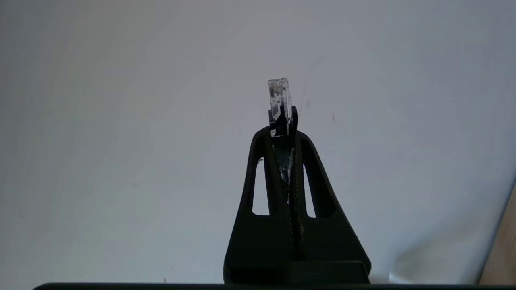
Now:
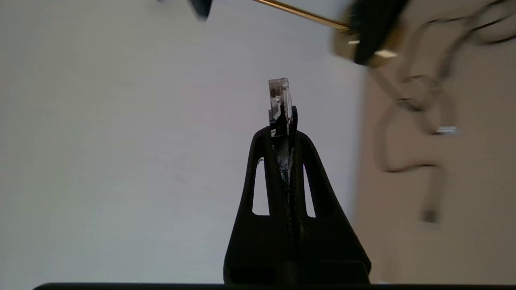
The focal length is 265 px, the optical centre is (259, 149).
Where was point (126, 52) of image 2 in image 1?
out of view
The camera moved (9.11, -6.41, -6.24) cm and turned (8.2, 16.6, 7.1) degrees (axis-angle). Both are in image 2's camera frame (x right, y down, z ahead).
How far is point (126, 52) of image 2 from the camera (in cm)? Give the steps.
In image 1: out of view, so can't triangulate
Depth ≈ 43.2 cm
